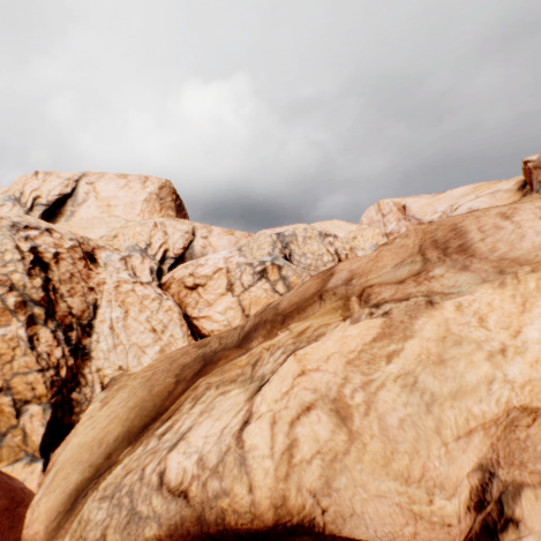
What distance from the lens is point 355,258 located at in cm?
913

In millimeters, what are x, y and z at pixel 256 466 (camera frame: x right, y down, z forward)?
(-157, 2165, 3950)

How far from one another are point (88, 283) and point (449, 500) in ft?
105

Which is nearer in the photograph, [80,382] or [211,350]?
[211,350]

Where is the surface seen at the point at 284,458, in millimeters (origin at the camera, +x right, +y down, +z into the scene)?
(143, 2009, 3835)

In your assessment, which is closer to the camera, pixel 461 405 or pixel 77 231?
pixel 461 405

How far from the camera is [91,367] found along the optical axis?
28.1m

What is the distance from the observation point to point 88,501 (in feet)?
18.3

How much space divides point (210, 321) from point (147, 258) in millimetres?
9591

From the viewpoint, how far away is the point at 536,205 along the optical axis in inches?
332

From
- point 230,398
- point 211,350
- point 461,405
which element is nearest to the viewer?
point 461,405

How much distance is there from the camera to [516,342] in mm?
4241

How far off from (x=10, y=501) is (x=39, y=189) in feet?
227

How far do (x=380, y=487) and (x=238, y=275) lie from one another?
1352 inches

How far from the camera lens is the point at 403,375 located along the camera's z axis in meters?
4.17

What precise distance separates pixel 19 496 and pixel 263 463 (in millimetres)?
9637

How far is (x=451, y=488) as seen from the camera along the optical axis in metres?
3.71

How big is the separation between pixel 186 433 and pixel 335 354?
301 centimetres

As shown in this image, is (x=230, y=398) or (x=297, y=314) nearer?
(x=230, y=398)

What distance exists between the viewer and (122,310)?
31795 mm

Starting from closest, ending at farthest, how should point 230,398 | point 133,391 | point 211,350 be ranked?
1. point 230,398
2. point 133,391
3. point 211,350

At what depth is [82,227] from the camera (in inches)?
1618

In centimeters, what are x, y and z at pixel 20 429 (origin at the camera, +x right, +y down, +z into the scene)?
(-1615, 1030, 2289)
